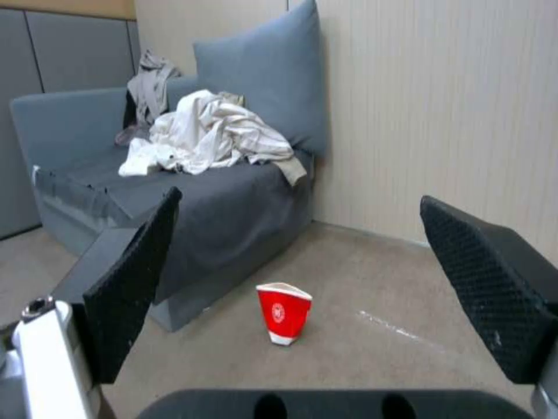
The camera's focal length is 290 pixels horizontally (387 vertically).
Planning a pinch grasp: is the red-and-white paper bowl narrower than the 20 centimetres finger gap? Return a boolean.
true

